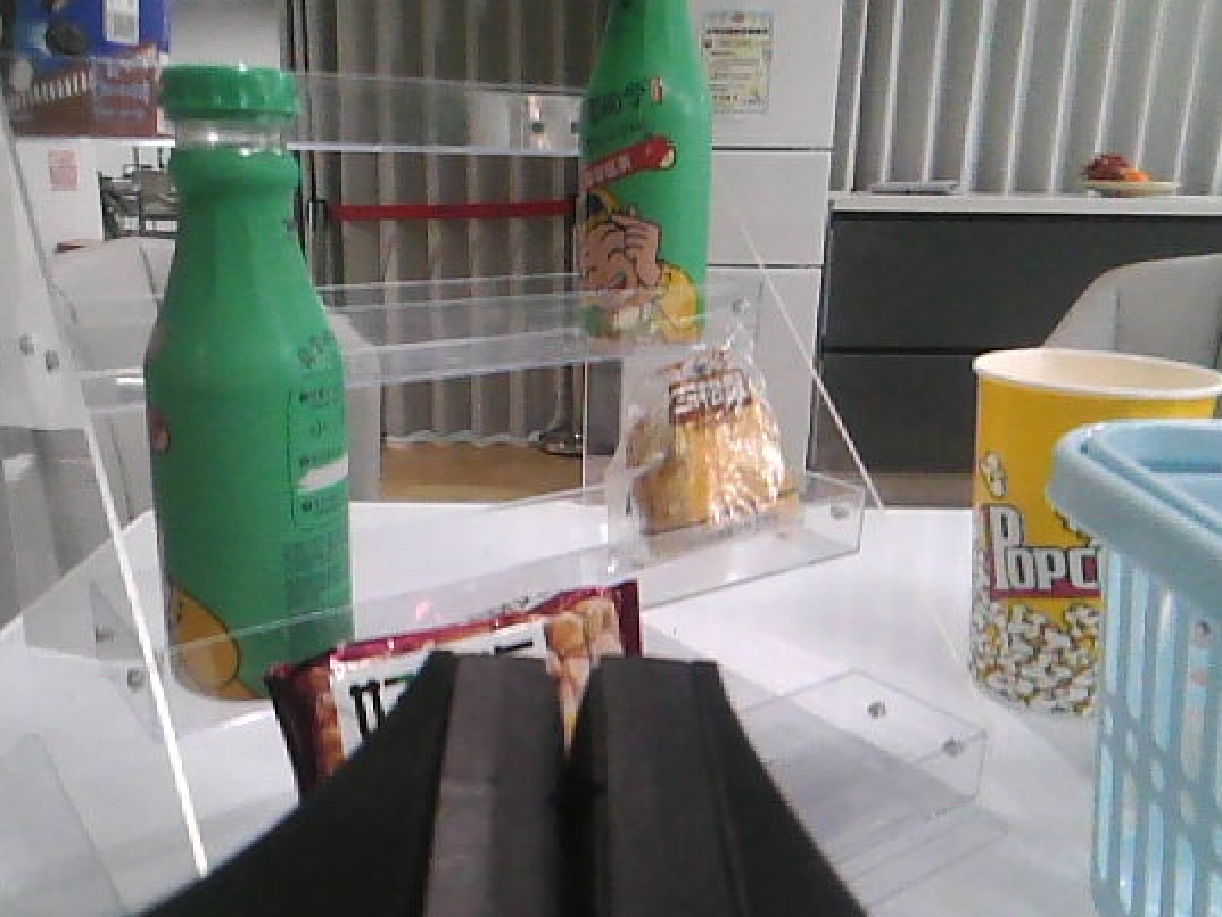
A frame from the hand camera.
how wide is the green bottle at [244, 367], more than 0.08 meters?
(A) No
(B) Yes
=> A
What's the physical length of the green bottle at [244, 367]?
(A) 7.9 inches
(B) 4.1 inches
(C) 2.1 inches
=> A
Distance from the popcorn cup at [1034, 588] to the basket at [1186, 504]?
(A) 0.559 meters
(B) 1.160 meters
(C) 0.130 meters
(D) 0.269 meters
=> D
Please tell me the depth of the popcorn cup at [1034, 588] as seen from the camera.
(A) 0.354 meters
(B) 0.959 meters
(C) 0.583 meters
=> C
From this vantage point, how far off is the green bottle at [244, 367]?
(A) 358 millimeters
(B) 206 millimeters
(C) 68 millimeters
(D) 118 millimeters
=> A
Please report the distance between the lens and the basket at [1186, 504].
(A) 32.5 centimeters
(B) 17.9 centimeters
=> A
